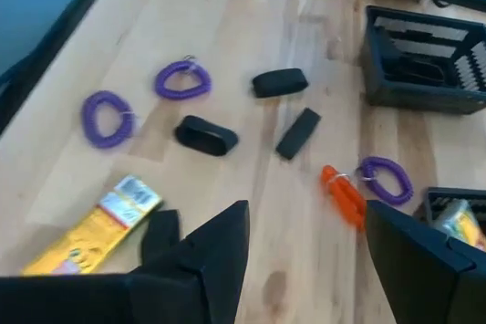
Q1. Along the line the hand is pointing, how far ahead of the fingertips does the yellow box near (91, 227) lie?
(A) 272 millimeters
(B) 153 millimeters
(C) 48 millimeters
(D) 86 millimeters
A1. D

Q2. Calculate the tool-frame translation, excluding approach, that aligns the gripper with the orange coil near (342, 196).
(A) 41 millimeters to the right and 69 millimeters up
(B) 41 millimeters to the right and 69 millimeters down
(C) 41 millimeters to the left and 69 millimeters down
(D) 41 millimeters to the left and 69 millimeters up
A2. B

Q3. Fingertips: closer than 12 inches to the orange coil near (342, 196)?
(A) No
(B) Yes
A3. B

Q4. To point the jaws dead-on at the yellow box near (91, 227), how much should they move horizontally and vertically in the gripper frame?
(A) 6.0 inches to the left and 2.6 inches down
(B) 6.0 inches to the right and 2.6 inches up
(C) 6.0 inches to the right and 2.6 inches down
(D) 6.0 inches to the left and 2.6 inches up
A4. A

